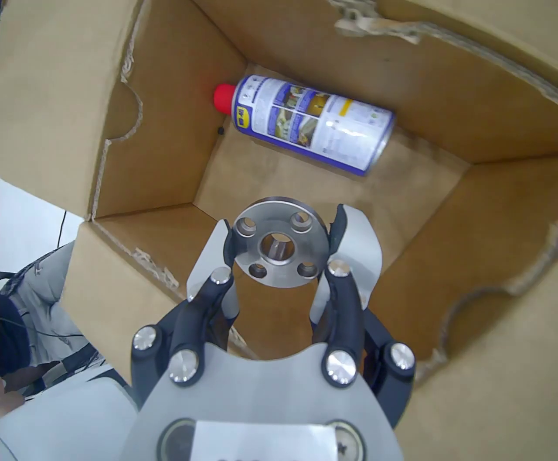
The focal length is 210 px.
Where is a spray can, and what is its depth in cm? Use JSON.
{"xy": [340, 132], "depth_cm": 18.8}
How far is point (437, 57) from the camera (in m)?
0.100
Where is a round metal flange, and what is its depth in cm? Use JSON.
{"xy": [299, 232], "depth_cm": 10.9}
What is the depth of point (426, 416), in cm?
11.8
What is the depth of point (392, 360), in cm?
6.4
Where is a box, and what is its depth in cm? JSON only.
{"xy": [111, 122], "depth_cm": 17.1}
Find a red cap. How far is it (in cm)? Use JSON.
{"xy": [223, 95], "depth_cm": 23.9}
